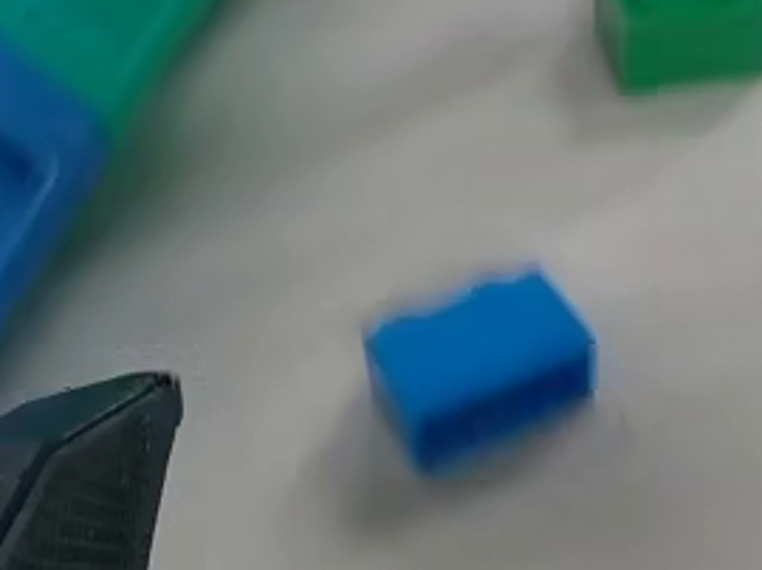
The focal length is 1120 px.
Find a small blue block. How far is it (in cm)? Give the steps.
Position in the image: (472, 371)
Edge pixels: (384, 407), (581, 322)
Span in the image = √((581 − 384)² + (407 − 322)²) = 215 px
True span ≈ 3.4 cm
Depth = focal length × true span / span in the image = 1120 × 3.4 / 215 = 17.7 cm
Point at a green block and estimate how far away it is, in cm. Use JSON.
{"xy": [687, 7], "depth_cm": 23.1}
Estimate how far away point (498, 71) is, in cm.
25.2
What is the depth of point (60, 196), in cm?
18.6
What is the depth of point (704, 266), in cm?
20.6
